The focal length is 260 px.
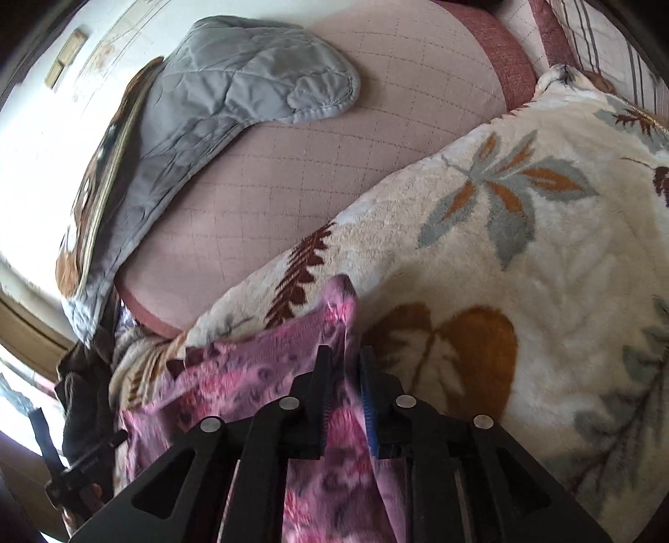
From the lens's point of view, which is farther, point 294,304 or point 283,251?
point 283,251

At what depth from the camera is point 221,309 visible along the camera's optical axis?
29.1cm

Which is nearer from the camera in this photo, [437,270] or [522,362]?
[522,362]

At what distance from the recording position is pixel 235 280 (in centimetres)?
32.9

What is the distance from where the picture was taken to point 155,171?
18.5 centimetres

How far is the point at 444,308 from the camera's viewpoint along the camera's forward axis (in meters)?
0.13

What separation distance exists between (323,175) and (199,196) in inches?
5.62

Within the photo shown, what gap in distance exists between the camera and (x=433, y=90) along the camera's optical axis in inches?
8.08

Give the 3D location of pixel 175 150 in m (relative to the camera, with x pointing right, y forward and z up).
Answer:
(-0.152, 0.182, 0.127)

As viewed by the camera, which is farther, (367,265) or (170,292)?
(170,292)

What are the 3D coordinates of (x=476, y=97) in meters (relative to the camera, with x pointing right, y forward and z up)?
(0.161, 0.208, 0.220)

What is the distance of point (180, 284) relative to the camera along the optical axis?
1.060 feet

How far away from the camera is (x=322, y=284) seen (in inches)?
7.87

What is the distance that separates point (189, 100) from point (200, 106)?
14 mm

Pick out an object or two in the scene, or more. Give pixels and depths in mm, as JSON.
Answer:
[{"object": "flowered cloth", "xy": [259, 368], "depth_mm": 158}]

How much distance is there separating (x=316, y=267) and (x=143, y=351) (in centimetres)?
41.5

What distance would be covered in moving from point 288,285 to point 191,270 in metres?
0.18

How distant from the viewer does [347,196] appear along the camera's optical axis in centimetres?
27.2
